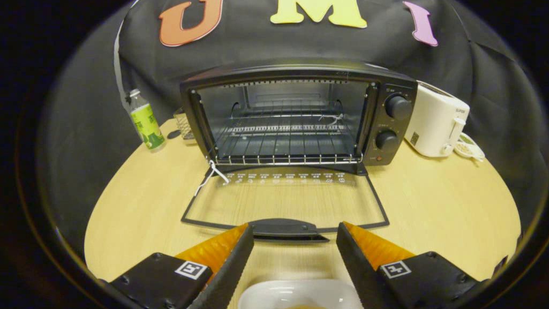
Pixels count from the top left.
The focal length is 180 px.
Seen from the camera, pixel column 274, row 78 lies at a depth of 0.19 m.
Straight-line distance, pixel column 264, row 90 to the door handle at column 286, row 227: 0.36 m.
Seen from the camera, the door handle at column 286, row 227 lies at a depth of 0.17 m.
